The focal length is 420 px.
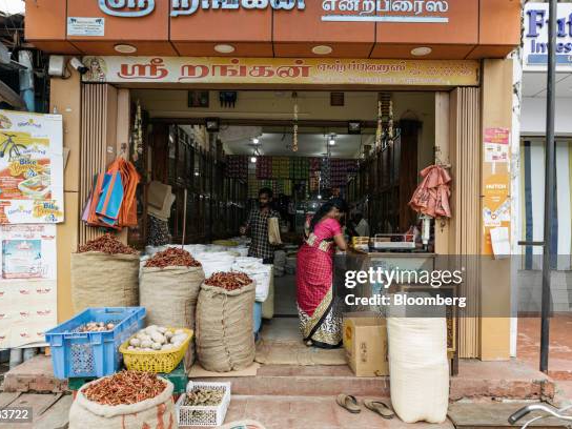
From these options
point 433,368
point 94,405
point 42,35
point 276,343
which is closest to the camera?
point 94,405

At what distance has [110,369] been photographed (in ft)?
11.0

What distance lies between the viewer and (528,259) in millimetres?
7352

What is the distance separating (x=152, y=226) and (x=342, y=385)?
3.93m

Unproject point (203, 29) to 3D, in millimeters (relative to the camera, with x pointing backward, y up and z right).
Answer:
(-4271, 1871, -838)

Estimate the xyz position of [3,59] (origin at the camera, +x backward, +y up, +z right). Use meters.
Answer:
(-4.17, 1.55, -2.83)

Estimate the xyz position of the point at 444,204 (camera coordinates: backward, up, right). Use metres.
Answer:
(-4.86, 0.11, 1.79)

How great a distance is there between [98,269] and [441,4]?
4370mm

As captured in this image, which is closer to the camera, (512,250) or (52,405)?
(52,405)

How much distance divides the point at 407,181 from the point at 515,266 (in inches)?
98.7

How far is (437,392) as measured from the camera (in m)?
3.59

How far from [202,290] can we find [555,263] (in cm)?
662

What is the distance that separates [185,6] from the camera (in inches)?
168

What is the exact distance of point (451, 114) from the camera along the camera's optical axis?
4.98 meters

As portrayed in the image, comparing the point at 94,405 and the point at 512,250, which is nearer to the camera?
the point at 94,405

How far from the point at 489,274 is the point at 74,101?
501 cm

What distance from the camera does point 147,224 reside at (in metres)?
6.59

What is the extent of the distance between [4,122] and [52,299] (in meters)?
1.94

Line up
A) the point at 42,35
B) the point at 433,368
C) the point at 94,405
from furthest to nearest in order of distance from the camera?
the point at 42,35
the point at 433,368
the point at 94,405

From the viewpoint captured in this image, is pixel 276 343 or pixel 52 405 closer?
pixel 52 405

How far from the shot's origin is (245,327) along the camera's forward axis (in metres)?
4.24

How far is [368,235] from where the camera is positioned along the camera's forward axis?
934 centimetres

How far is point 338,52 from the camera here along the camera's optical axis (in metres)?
4.60
